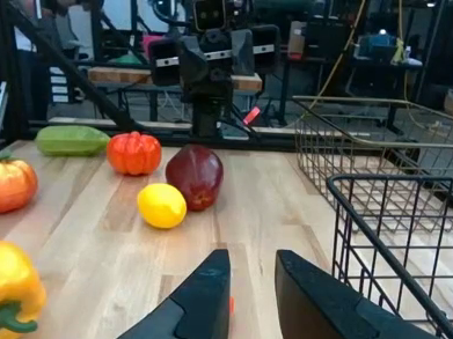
How wide do my fingers need to spread to hold the lemon?
5.5 cm.
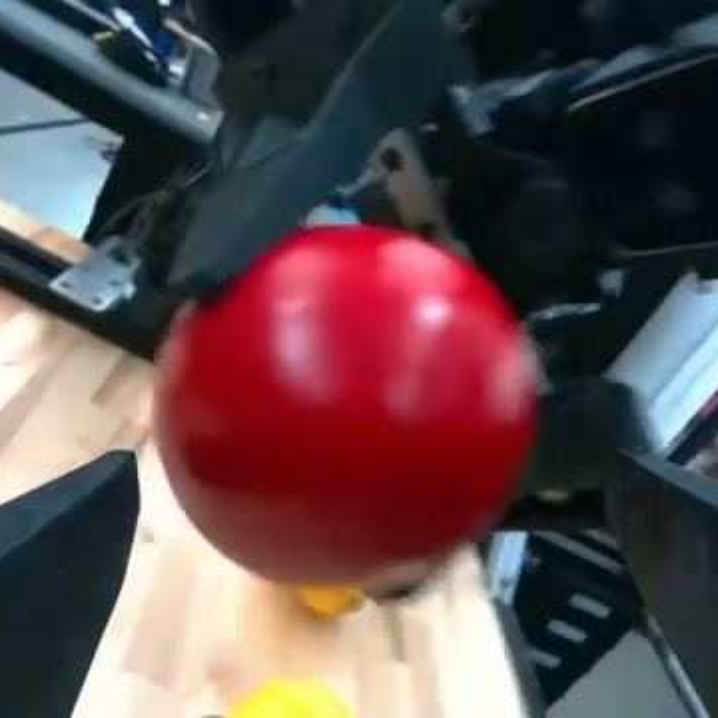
How wide do my fingers need to spread to hold the red tomato?
6.5 cm.
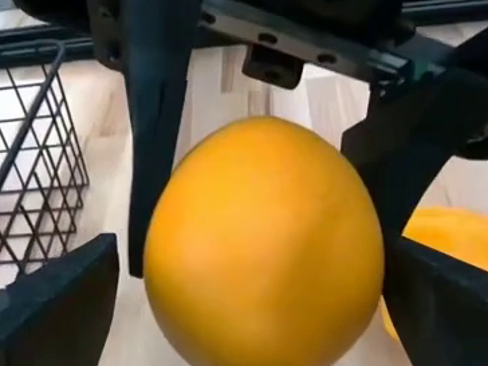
How wide do my fingers need to spread to hold the orange at <264, 266>?
5.2 cm.
